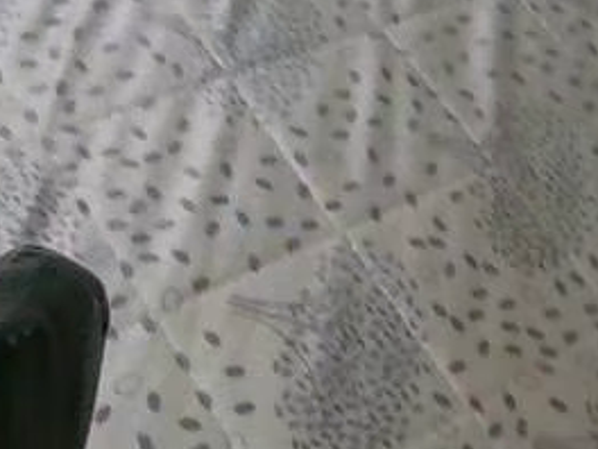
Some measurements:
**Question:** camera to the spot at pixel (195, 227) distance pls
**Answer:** 428 mm

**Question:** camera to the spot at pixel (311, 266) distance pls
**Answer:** 431 mm

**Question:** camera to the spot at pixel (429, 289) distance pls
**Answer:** 439 mm

